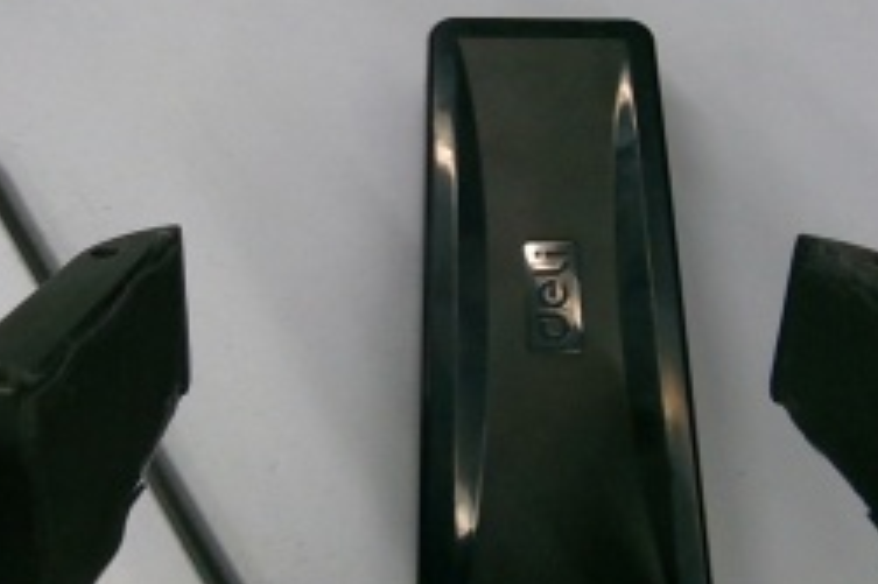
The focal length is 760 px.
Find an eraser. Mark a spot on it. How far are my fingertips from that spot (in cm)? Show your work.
Where the fingertips would meet: at (464, 257), depth ≈ 11.2 cm
Eraser: at (550, 354), depth ≈ 13.7 cm
Forward = object depth − fingertip depth = 13.7 − 11.2 = 2.5 cm
Right of the fingertips ≈ 1.8 cm
Down from the fingertips ≈ 1.9 cm
Distance = √(forward² + right² + down²) = √(2.5² + 1.8² + 1.9²) = 3.6 cm
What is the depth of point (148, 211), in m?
0.180
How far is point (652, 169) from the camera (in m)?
0.149
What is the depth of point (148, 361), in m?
0.084
